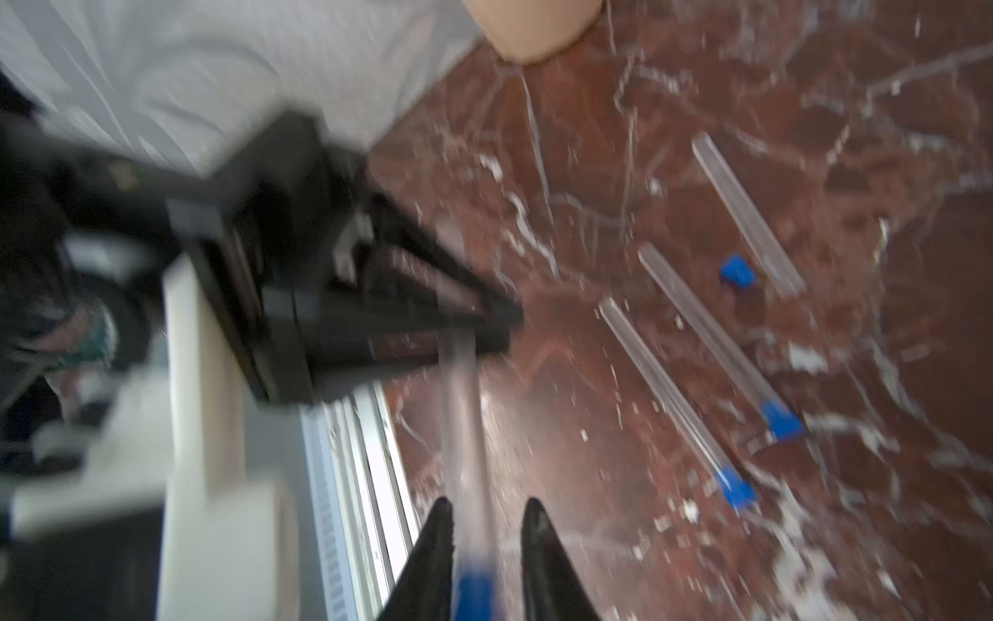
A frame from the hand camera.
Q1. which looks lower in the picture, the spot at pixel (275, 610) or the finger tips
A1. the spot at pixel (275, 610)

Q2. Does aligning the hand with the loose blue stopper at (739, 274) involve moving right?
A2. yep

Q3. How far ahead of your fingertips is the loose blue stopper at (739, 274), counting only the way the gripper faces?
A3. 0.185 meters

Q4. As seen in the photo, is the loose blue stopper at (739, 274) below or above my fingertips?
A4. above

